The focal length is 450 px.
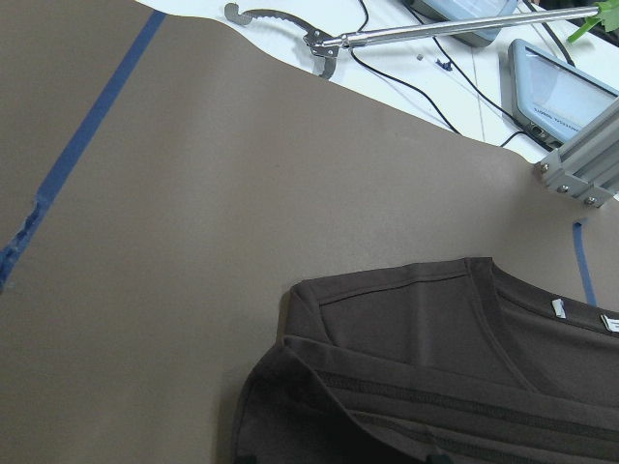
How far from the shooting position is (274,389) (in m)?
0.236

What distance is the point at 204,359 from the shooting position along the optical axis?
9.26 inches

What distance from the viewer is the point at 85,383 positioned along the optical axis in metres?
0.210

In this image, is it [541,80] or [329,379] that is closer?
[329,379]

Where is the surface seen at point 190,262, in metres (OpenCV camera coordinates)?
(-0.069, 0.016, 0.260)

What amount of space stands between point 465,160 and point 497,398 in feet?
0.691

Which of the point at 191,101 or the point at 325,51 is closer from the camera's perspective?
the point at 191,101

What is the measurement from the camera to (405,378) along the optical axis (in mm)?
270

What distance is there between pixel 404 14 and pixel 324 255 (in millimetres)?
585

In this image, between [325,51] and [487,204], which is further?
[325,51]

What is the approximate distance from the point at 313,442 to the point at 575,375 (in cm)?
21.1

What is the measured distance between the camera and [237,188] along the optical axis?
0.299 metres

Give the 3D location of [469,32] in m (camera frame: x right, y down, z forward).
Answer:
(0.258, -0.328, 0.727)

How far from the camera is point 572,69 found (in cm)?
78.5

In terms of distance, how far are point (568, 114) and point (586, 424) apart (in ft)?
1.808

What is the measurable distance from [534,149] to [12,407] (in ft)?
2.228

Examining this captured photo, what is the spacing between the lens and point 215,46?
0.363 meters

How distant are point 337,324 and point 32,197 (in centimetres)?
18.6

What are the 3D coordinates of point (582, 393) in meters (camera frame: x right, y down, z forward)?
(0.192, 0.112, 0.316)

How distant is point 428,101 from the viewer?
24.71 inches

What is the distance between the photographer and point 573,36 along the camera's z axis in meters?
0.919

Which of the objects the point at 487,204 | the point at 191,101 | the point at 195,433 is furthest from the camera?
the point at 487,204

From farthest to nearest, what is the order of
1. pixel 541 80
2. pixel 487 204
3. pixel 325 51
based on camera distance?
pixel 541 80
pixel 325 51
pixel 487 204
